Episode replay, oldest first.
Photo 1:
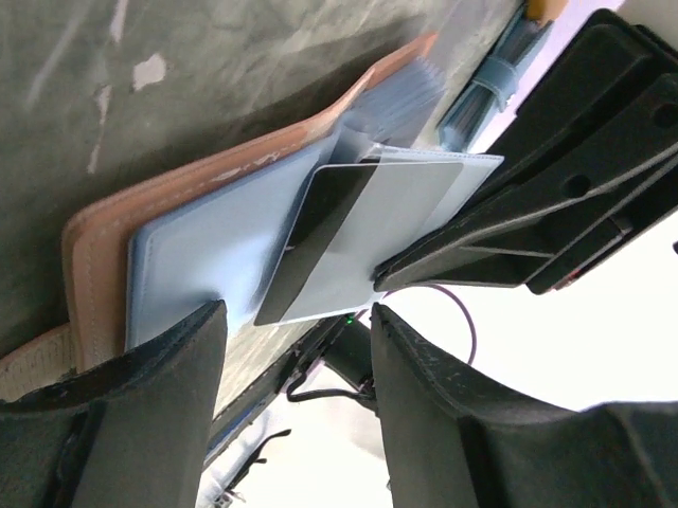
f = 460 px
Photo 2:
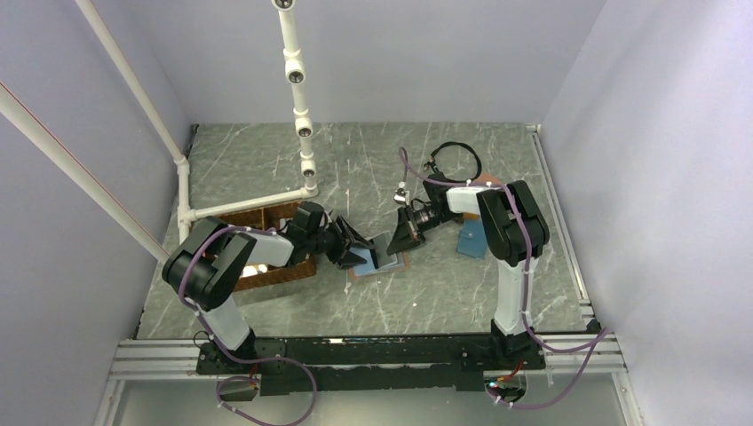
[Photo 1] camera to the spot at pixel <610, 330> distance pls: It's about 67.1 centimeters away.
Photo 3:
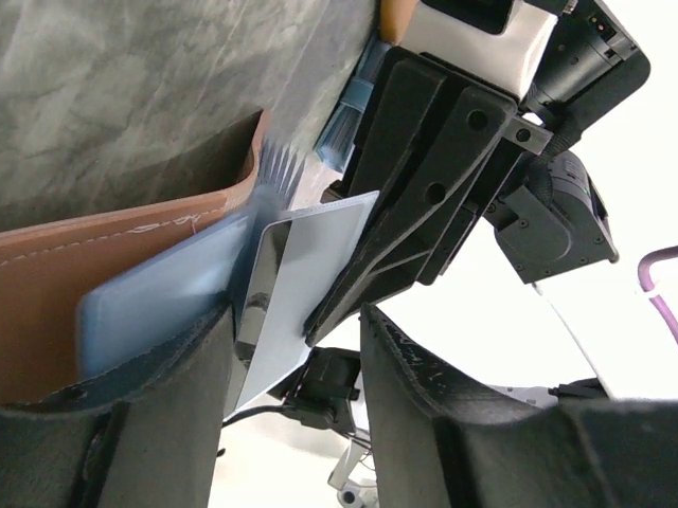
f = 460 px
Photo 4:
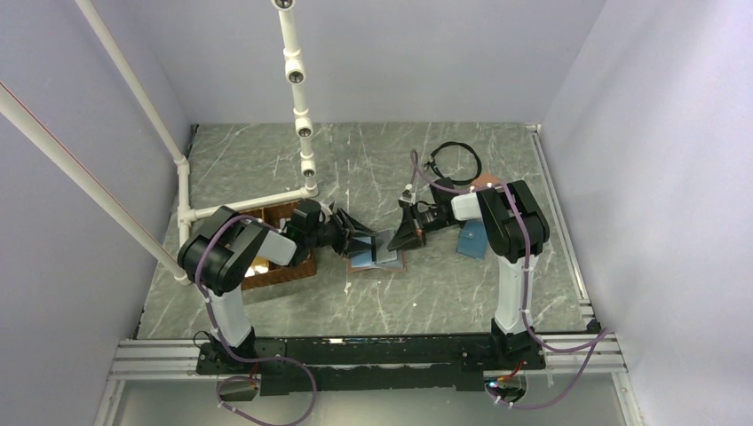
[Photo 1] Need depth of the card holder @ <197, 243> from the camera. The depth is 11.0 centimeters.
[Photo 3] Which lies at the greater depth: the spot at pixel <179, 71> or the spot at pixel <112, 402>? The spot at pixel <179, 71> sits farther back.
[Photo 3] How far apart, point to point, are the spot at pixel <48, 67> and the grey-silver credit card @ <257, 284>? roughly 8.0 centimeters
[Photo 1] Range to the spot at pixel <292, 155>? It's 12.0 centimeters away.
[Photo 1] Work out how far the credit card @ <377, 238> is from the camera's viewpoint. Roughly 16.7 centimeters.
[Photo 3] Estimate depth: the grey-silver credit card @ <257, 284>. Estimated at 14.2 centimeters.
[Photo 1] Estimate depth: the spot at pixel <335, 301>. That's 19.2 centimeters.
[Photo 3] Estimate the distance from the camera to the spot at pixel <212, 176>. It's roughly 18.3 centimeters from the lens.
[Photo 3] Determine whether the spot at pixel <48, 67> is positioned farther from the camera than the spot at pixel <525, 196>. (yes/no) No.
